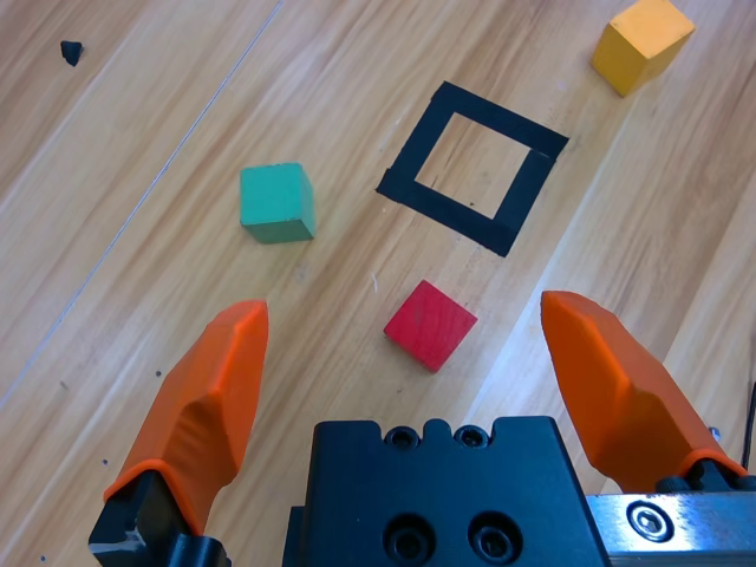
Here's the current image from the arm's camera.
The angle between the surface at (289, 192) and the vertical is 89°.
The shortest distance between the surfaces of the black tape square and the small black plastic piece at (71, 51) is 11.1 inches.
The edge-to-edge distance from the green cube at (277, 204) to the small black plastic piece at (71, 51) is 8.4 inches.
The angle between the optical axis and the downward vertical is 14°.
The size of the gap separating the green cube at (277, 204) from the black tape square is 1.8 inches.
